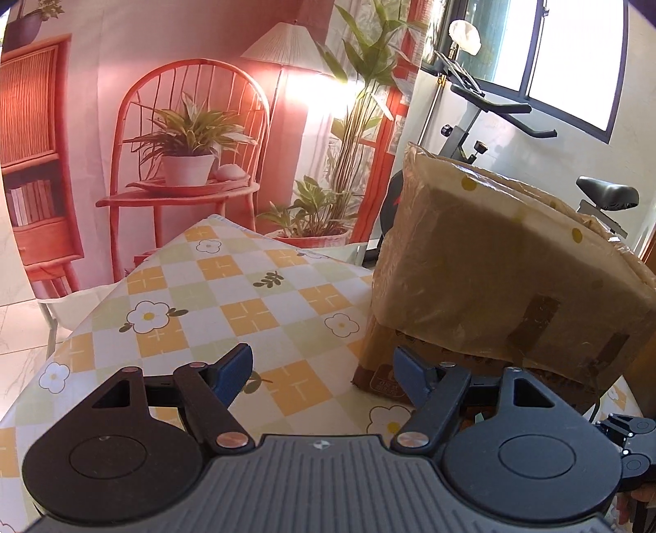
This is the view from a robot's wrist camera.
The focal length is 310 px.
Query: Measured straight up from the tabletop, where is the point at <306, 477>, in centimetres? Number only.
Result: 19.7
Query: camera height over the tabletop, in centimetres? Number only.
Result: 25.6
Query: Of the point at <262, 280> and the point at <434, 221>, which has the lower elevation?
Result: point at <262, 280>
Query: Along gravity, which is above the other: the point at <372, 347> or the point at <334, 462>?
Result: point at <334, 462>
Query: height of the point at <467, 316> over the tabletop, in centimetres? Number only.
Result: 13.2
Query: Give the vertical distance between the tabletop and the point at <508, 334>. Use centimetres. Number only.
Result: 13.0
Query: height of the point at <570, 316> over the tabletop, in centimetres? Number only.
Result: 16.5
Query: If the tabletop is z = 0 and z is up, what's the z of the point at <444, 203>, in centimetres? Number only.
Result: 20.7
